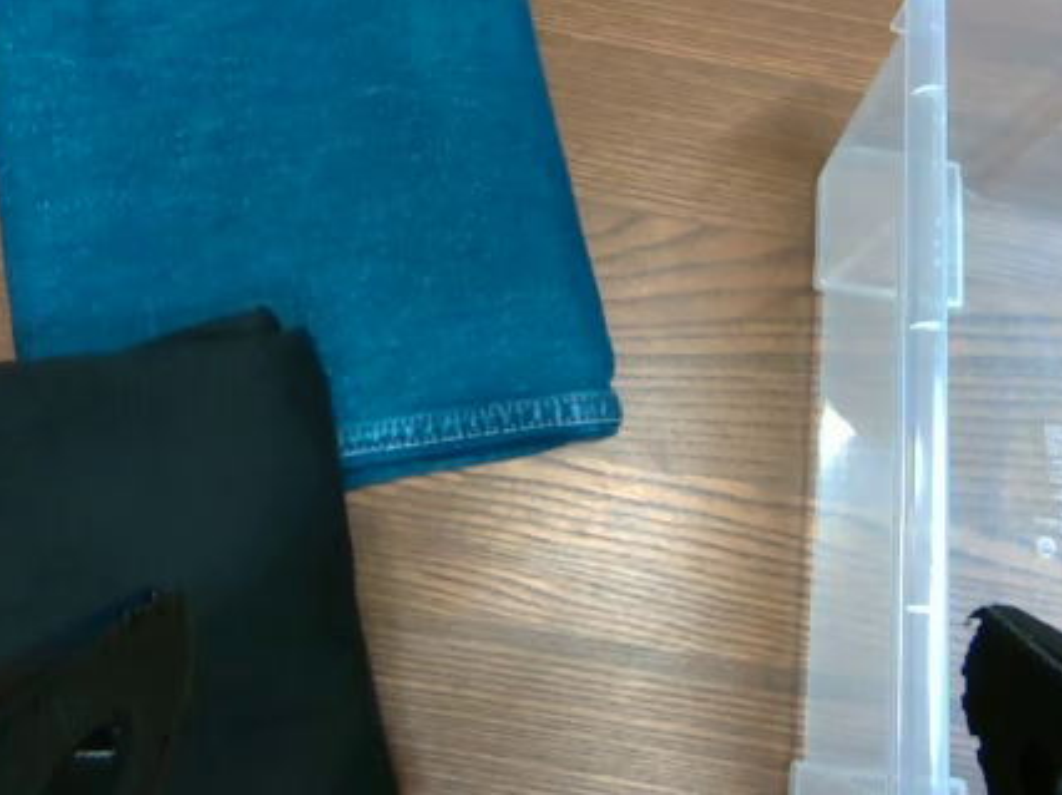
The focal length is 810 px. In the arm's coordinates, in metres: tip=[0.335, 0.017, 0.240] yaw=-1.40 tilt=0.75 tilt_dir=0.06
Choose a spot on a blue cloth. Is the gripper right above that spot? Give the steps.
Blue cloth: at (267, 118)
Spot straight below the gripper: (507, 603)
Gap right in the image ≈ -0.102 m
Gap up in the image ≈ 0.186 m
Image right, in the arm's axes = (cos(yaw), sin(yaw)) = (cos(-1.40), sin(-1.40)) = (0.170, -0.985)
Image up, in the arm's axes = (-sin(yaw), cos(yaw)) = (0.985, 0.170)
Move = gap right * image right + gap up * image up = -0.102 * (0.170, -0.985) + 0.186 * (0.985, 0.170) = (0.166, 0.132) m
Target = tip + move = (0.335, 0.017) + (0.166, 0.132) = (0.501, 0.149) m
Length of the move = sqrt(0.166^2 + 0.132^2) = 0.212 m
Lined up (within 0.02 m)? 0.212 >= 0.02, so no
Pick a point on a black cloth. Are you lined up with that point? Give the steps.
Black cloth: at (98, 474)
Spot straight below the gripper: (507, 603)
Gap right in the image ≈ -0.133 m
Gap up in the image ≈ 0.039 m
Image right, in the arm's axes = (cos(yaw), sin(yaw)) = (cos(-1.40), sin(-1.40)) = (0.170, -0.985)
Image up, in the arm's axes = (-sin(yaw), cos(yaw)) = (0.985, 0.170)
Move = gap right * image right + gap up * image up = -0.133 * (0.170, -0.985) + 0.039 * (0.985, 0.170) = (0.016, 0.138) m
Target = tip + move = (0.335, 0.017) + (0.016, 0.138) = (0.351, 0.155) m
Length of the move = sqrt(0.016^2 + 0.138^2) = 0.139 m
Lined up (within 0.02 m)? 0.139 >= 0.02, so no
